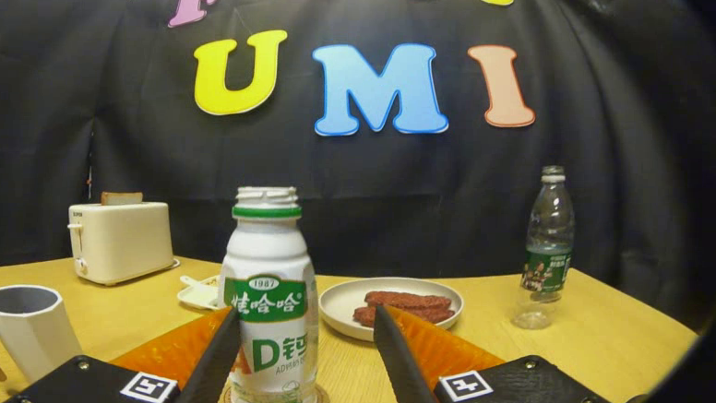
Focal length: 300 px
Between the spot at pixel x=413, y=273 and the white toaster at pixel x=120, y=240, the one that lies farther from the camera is the spot at pixel x=413, y=273.
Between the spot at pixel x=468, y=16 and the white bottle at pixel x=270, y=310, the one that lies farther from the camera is the spot at pixel x=468, y=16.
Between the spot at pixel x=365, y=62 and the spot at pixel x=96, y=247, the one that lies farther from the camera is the spot at pixel x=365, y=62.
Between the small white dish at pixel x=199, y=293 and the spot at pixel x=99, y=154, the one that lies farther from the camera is the spot at pixel x=99, y=154.
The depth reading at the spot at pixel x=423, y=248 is 79.1 centimetres.
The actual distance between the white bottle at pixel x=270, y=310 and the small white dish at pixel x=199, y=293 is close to 37.8 centimetres.
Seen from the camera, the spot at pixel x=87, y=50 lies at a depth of 75.6 centimetres.
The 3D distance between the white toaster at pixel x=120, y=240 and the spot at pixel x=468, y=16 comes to 118.4 centimetres.
